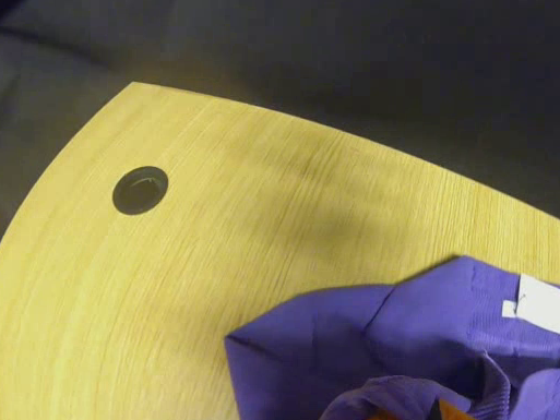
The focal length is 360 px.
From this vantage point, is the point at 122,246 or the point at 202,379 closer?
the point at 202,379

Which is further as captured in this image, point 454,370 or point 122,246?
point 122,246

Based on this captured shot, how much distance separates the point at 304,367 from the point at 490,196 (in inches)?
11.00

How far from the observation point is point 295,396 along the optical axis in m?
0.23

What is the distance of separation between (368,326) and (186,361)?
6.18 inches

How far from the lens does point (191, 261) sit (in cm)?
31.1

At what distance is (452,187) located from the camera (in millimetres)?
338

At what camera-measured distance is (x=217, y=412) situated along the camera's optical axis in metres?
0.23

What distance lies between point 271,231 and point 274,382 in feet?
0.49

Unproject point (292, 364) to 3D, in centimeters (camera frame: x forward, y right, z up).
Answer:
(24.6, 0.2, -13.2)

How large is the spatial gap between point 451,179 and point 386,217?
92mm

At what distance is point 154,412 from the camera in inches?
9.20

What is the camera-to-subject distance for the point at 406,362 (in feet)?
0.77

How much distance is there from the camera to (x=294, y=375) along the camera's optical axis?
240 mm

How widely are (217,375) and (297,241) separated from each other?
151mm

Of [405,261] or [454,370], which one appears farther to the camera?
[405,261]

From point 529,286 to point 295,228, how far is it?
0.790 ft

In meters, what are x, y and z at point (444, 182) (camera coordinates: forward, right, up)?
(0.341, 0.172, 0.037)

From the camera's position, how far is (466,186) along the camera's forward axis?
0.34 m

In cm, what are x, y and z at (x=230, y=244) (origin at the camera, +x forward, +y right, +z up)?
(32.0, -4.6, -3.4)

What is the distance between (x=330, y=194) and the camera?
34.4 centimetres
